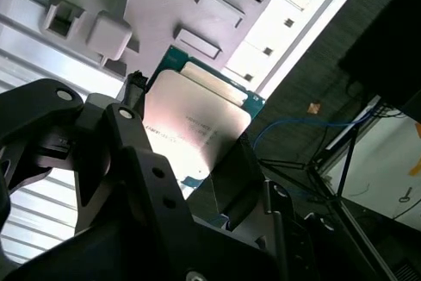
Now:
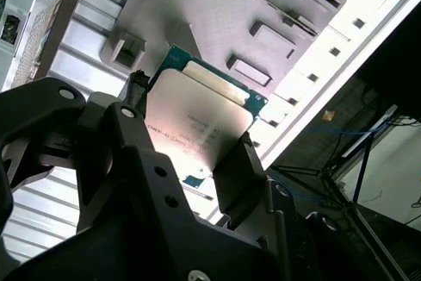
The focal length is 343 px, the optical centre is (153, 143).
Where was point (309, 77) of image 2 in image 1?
[264, 51]
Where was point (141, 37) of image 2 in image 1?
[80, 6]
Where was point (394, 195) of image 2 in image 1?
[381, 189]
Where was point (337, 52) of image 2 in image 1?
[291, 23]
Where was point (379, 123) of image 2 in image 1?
[362, 114]
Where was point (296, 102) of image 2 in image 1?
[252, 77]
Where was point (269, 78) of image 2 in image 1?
[218, 49]
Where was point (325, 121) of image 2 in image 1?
[310, 115]
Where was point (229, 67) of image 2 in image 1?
[174, 38]
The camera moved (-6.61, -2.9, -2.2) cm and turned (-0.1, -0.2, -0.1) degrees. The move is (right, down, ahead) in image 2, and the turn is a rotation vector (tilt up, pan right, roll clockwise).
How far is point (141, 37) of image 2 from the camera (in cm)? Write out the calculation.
In image 1: (80, 6)
Lens distortion: small
Corrected for the turn = (80, 6) rotated by (0.1, 0.2, 0.1) degrees = (81, 5)
Parallax in x = 81 − 141 = -60 px
Pixels from centre = 81 − 153 = -72 px
Depth = (focal length × move right − pixels from centre × move ahead) / parallax = (343 × (-6.61) − (-72) × (-2.2)) / (-60) = (-2267.23 − 158.4) / (-60) = -2425.63 / (-60) = 40.4 cm
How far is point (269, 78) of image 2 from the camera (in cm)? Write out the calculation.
In image 1: (218, 49)
Lens distortion: small
Corrected for the turn = (218, 49) rotated by (0.1, 0.2, 0.1) degrees = (219, 48)
Parallax in x = 219 − 269 = -50 px
Pixels from centre = 219 − 153 = 66 px
Depth = (focal length × move right − pixels from centre × move ahead) / parallax = (343 × (-6.61) − 66 × (-2.2)) / (-50) = (-2267.23 − (-145.2)) / (-50) = -2122.03 / (-50) = 42.4 cm
